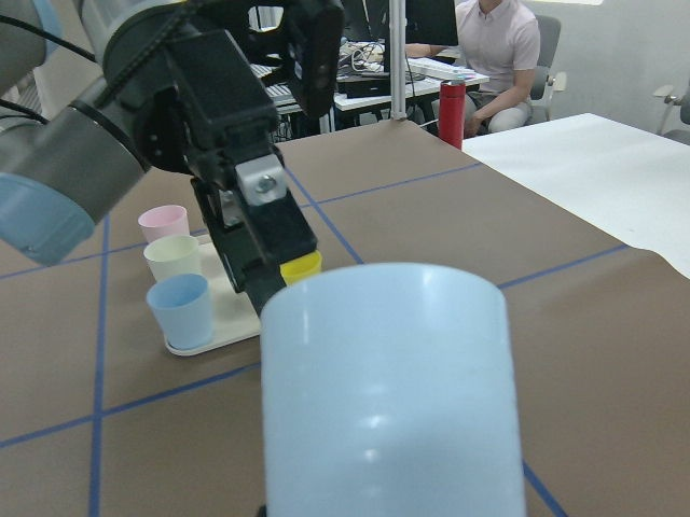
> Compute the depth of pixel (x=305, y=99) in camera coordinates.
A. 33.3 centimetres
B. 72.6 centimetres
A
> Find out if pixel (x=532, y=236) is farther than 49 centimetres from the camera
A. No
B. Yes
B
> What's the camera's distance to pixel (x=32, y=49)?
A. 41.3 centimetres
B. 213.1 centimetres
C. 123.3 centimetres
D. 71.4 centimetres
A
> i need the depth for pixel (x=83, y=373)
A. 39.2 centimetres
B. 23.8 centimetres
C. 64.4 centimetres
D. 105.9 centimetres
C
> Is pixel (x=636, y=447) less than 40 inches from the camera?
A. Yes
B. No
A
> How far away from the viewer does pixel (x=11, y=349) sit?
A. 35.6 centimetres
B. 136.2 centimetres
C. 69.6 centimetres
C
